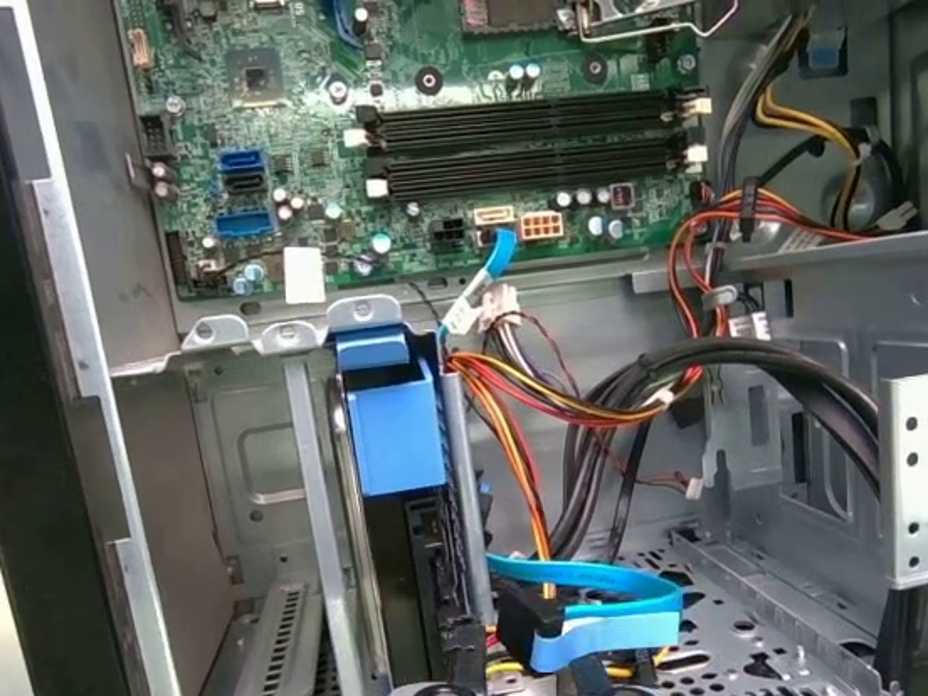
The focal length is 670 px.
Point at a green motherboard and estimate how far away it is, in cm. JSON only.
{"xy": [375, 133], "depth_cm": 28.2}
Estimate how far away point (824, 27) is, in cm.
32.8
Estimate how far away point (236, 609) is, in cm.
32.0
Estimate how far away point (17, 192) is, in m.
0.133
